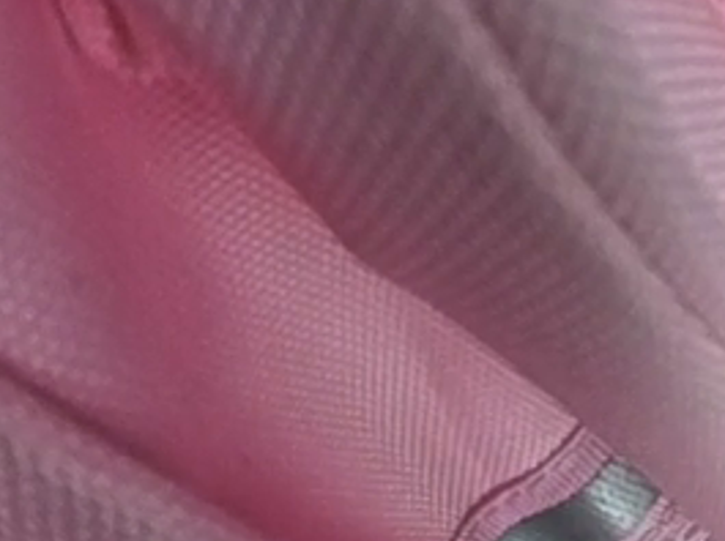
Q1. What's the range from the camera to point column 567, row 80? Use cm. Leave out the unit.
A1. 7.3

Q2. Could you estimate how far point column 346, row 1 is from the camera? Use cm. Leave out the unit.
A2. 7.3

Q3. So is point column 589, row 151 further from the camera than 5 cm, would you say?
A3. yes

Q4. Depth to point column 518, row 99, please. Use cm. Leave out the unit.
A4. 7.4

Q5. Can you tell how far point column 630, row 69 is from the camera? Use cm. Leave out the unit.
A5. 7.3

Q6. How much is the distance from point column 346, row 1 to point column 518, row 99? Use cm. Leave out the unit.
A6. 1.6

